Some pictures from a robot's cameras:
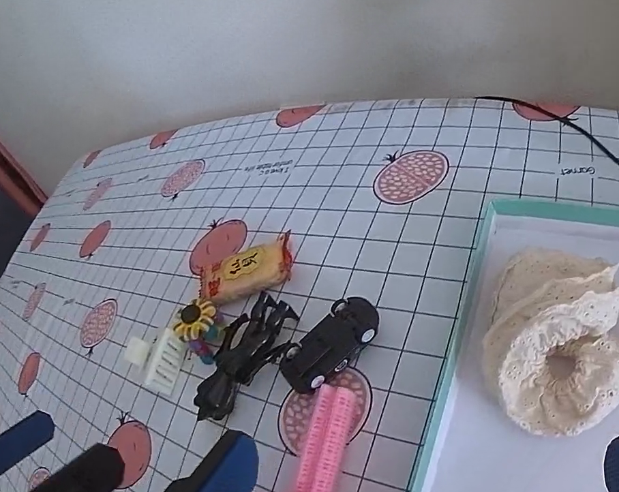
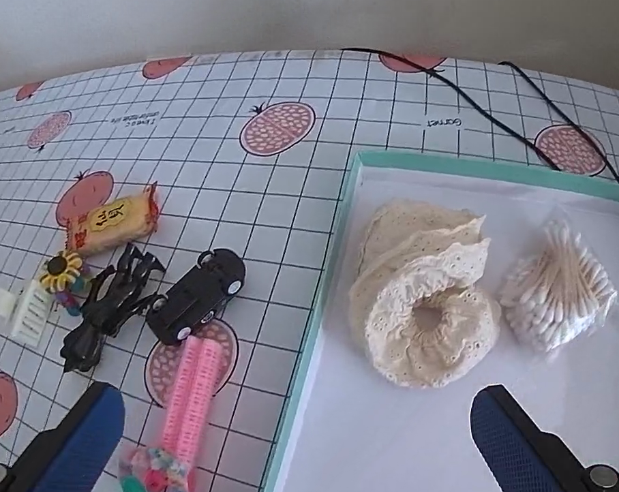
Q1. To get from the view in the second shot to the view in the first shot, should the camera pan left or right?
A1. left

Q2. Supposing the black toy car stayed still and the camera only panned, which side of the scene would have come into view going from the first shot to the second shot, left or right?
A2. right

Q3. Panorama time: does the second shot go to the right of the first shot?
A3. yes

